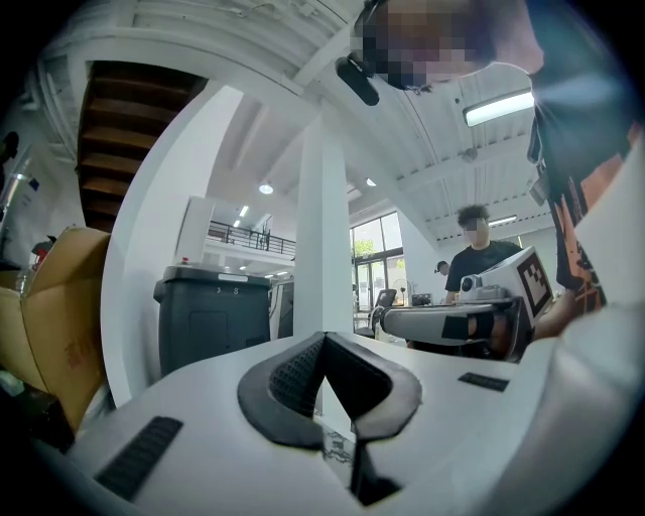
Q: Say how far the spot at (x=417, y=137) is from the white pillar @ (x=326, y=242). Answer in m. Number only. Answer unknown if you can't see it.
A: 1.76
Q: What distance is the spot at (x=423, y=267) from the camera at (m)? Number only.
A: 3.84
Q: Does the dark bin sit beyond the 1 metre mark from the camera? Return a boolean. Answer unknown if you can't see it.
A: false
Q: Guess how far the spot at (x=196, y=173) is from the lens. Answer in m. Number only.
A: 1.10
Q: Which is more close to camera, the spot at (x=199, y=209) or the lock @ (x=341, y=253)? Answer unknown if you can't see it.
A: unknown
